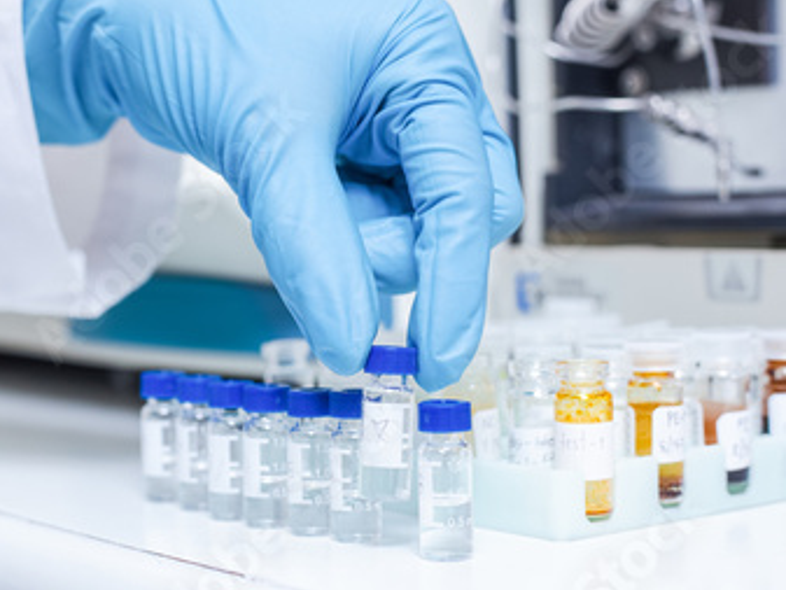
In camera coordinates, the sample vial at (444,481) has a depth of 39.5 cm.
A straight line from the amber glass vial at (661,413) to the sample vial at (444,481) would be 5.5 cm long.
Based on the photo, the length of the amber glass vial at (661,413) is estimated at 3.6 cm.
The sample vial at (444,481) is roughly 1.1 cm across.
